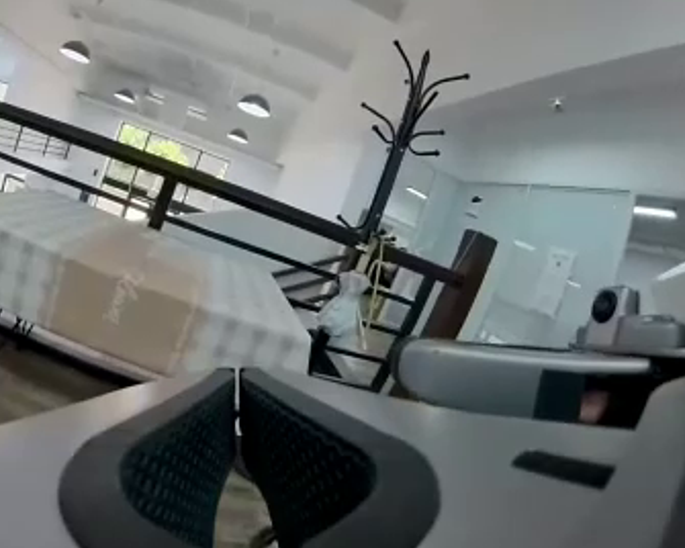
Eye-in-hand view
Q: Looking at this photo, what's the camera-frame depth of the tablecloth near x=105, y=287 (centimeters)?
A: ~52.0 cm
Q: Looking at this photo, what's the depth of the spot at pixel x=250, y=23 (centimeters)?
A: ~330.5 cm
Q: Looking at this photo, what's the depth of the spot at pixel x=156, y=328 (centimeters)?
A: ~58.8 cm
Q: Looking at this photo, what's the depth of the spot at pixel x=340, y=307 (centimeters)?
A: ~103.2 cm
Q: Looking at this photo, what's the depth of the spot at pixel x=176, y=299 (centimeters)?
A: ~59.2 cm
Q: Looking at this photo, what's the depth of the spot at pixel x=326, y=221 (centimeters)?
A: ~133.4 cm
